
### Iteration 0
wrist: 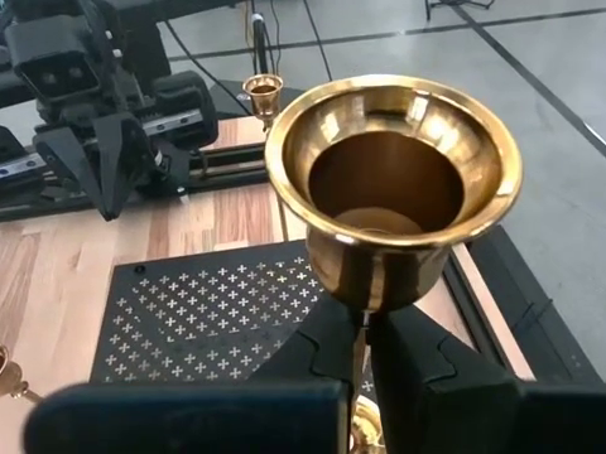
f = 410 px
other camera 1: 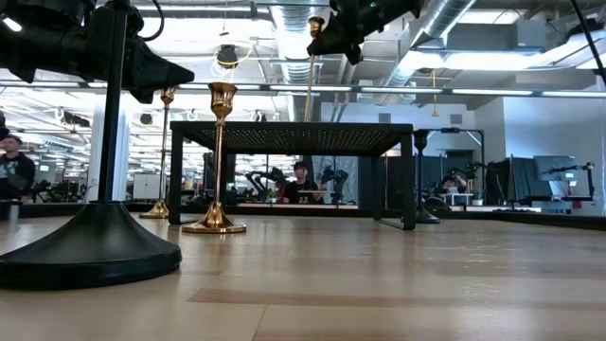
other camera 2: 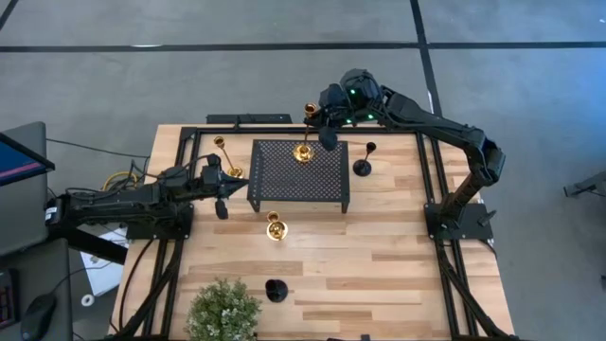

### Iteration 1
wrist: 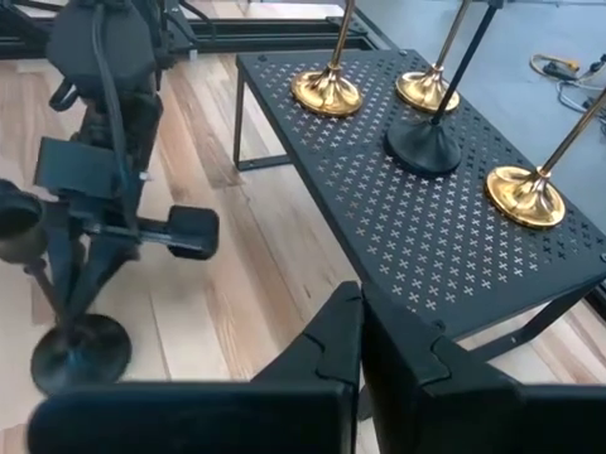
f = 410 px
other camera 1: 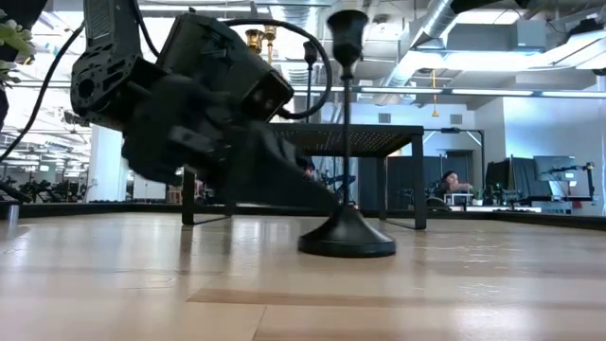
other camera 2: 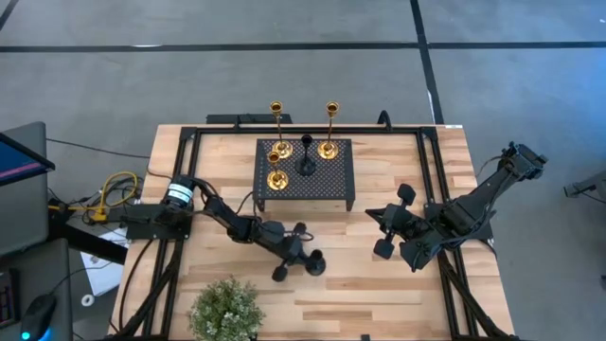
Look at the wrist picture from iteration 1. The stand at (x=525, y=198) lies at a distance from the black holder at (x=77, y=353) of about 0.352m.
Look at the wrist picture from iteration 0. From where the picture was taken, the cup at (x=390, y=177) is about 0.095m away.
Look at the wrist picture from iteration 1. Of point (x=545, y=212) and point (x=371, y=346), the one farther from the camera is point (x=545, y=212).
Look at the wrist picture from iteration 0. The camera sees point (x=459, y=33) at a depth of 2.831m.
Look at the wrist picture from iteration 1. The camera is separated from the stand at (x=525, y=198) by 0.305m.
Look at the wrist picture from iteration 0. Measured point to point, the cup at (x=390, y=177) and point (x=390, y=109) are 0.015m apart.
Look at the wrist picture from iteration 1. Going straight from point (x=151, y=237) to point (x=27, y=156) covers 0.237m.
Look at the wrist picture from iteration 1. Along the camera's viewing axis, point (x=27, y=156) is 0.439m out.
